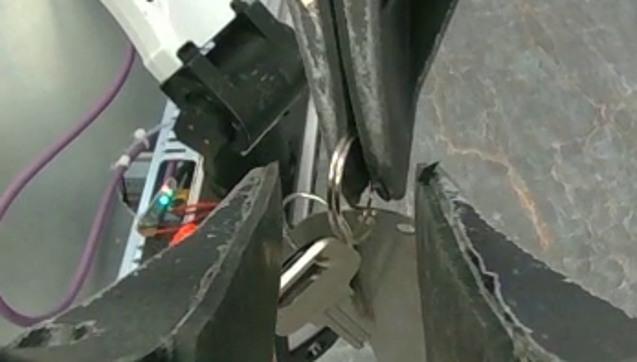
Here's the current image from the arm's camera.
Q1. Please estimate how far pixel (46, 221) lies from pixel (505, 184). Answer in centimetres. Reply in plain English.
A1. The straight-line distance between pixel (46, 221) and pixel (505, 184) is 34.0 cm.

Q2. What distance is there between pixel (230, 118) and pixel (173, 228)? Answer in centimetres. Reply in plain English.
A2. Pixel (173, 228) lies at a distance from pixel (230, 118) of about 13.2 cm.

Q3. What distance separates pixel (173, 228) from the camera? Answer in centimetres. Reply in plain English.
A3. The camera sees pixel (173, 228) at a depth of 58.5 cm.

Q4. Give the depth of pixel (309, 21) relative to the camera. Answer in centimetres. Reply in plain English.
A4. Looking through the camera, pixel (309, 21) is about 15.9 cm away.

